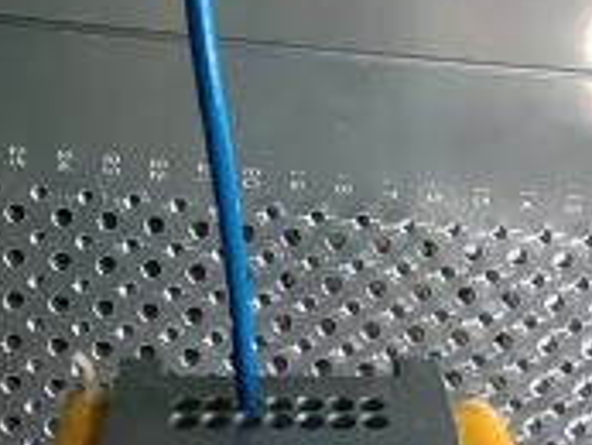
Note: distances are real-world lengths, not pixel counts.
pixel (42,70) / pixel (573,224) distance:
0.235 meters
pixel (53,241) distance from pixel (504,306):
0.202 meters
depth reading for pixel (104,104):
0.432 meters
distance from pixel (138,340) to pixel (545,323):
0.183 meters
